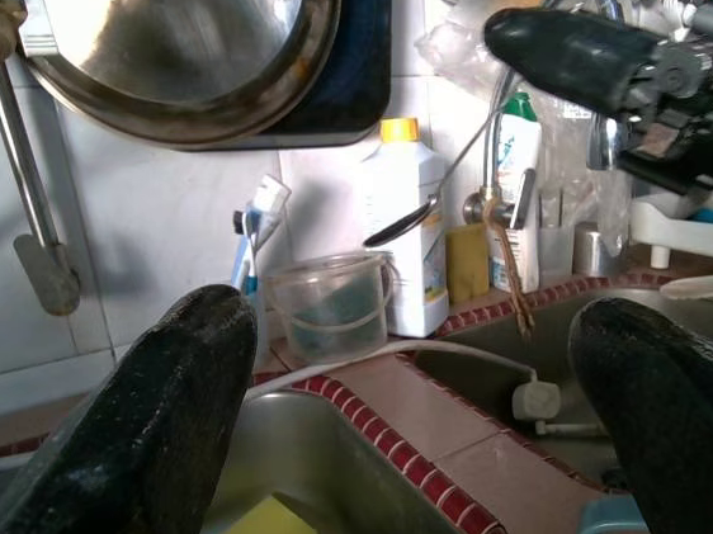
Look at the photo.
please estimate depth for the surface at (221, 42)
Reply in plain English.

About 16.1in from the camera.

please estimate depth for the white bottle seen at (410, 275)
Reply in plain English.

About 20.6in from the camera.

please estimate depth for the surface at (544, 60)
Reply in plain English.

About 8.3in from the camera.

